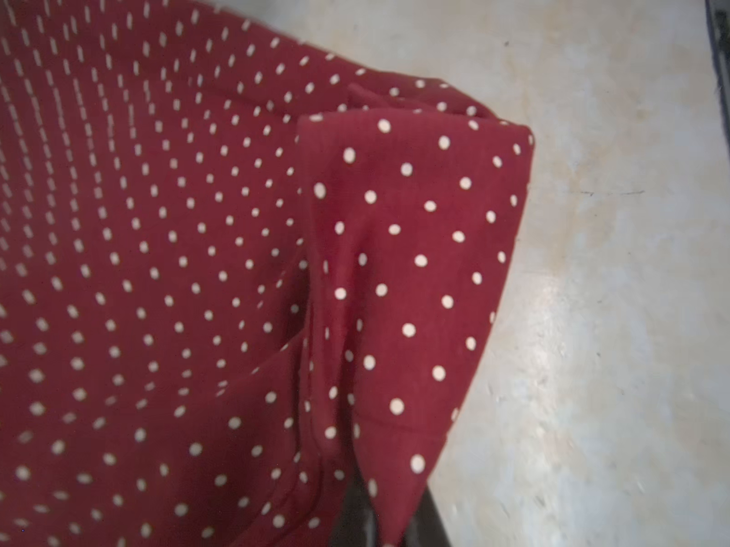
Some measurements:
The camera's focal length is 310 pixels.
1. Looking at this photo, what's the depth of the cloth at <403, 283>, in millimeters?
81
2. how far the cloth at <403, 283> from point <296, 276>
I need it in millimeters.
53
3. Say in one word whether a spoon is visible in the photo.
No
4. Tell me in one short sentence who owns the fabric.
I can't tell from the photo who owns it.
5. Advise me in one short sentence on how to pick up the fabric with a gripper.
Pinch a raised fold or an edge gently and lift slowly so that it doesn't snag or slip.
